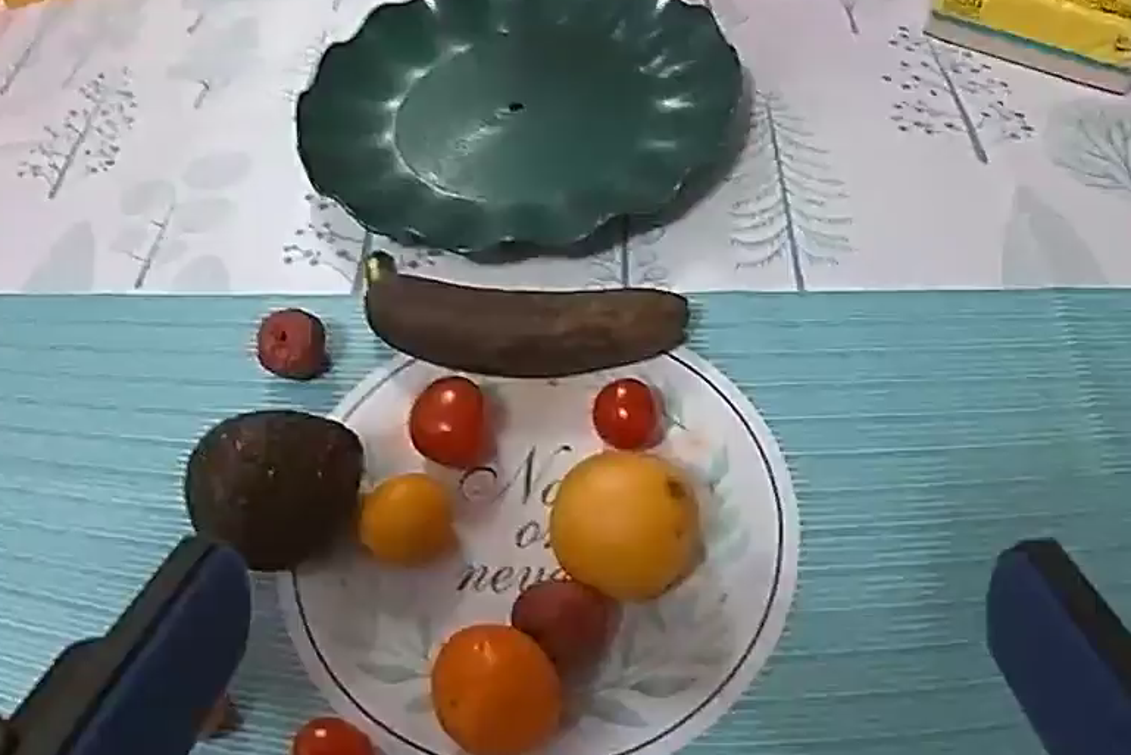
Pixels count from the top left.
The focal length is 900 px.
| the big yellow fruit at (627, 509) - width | 5.1 cm. |
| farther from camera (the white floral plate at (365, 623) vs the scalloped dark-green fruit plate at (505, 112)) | The scalloped dark-green fruit plate. |
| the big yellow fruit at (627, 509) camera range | 29.2 cm. |
